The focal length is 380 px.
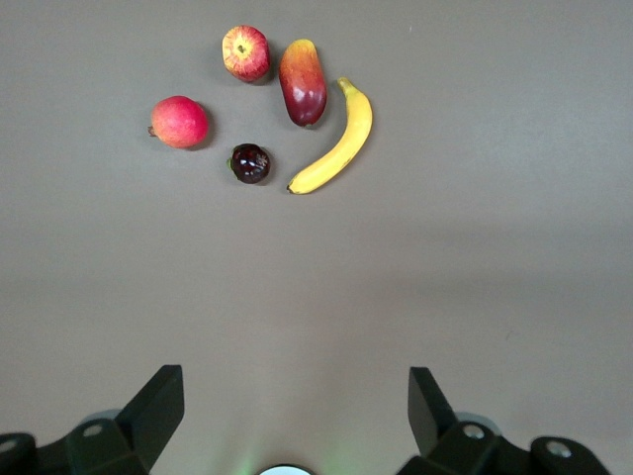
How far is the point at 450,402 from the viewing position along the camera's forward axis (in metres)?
0.685

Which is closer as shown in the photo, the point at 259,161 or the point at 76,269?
the point at 259,161

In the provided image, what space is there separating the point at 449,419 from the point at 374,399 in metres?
0.619

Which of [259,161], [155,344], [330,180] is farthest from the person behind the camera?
[155,344]

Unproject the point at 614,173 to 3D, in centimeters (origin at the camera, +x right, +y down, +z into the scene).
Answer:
(47.3, -10.9, 60.9)

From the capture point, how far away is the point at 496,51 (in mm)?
583

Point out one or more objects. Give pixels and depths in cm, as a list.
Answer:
- banana [347, 146]: 57.2 cm

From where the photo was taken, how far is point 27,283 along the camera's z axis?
0.661m

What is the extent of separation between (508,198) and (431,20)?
0.991ft

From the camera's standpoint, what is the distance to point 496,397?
2.236 feet

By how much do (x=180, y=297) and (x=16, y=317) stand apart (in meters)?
0.299

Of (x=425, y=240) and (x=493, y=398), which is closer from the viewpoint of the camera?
(x=425, y=240)

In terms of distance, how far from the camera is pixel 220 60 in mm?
592

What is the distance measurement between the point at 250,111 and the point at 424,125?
276 millimetres

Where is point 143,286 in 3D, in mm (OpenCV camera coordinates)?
(-304, 77, 660)

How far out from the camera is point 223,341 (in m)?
0.674

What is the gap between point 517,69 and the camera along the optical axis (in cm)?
58.6

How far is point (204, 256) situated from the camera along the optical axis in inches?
25.52
